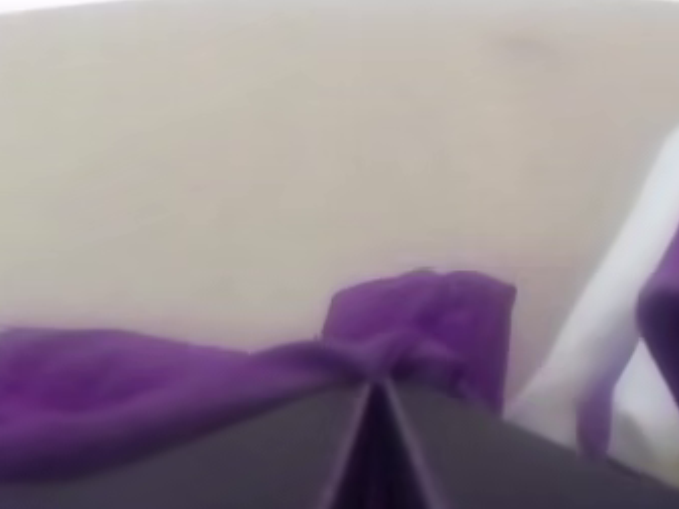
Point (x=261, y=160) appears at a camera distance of 0.282 m.
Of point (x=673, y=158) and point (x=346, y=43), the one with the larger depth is point (x=346, y=43).
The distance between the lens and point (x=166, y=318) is 0.251 m.
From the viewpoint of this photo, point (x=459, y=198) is 0.271 m away.
